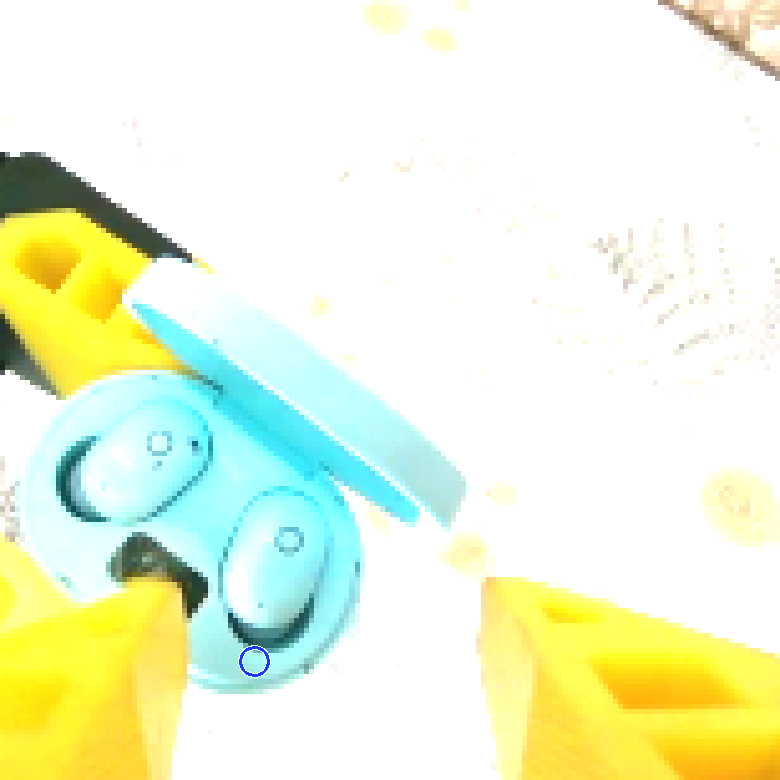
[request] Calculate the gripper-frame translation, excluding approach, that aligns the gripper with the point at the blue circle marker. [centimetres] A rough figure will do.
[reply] left 1, then down 2
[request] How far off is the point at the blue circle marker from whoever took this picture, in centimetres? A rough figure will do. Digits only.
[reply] 11
